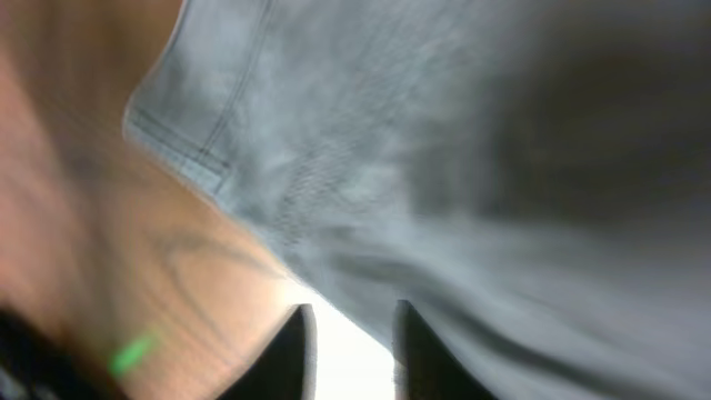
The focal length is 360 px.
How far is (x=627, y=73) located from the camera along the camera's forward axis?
11.4cm

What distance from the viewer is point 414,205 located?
15.0cm

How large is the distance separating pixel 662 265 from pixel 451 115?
0.09 metres

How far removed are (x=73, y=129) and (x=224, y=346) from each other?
0.15 metres

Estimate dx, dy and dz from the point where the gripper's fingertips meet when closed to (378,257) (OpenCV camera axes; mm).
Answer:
(12, -8, 68)

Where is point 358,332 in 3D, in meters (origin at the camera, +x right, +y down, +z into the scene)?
(0.003, 0.066, 0.178)

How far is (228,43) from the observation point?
0.16 metres

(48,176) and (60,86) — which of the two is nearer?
(60,86)

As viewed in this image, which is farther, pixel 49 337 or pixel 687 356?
pixel 49 337

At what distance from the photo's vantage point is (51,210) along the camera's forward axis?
23.6 cm

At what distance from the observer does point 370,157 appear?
15.1 centimetres

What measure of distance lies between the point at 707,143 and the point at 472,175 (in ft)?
0.23

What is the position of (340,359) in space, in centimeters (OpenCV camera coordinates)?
(-0.6, 8.4, 18.7)

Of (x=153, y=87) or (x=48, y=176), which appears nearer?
(x=153, y=87)

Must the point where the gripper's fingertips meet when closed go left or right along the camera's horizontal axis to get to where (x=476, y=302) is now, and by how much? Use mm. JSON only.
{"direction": "right", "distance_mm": 53}

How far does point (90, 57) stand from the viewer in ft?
0.61

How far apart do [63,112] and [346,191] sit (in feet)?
0.58

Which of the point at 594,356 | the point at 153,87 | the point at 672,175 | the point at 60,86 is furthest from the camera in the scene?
the point at 60,86

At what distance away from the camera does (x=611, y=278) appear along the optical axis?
0.435 feet

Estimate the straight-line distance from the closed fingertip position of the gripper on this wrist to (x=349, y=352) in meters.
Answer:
0.10

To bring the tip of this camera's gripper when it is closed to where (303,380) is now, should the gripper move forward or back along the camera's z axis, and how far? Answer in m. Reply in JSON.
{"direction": "back", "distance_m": 0.021}

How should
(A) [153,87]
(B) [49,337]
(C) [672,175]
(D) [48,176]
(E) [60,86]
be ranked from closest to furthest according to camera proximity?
(C) [672,175] → (A) [153,87] → (E) [60,86] → (D) [48,176] → (B) [49,337]

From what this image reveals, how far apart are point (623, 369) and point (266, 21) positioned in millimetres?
201

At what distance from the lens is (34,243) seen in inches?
10.02

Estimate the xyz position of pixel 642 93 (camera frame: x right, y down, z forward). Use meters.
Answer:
(0.093, -0.033, 0.114)

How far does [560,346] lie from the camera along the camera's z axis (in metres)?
0.15

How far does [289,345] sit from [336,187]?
97 mm
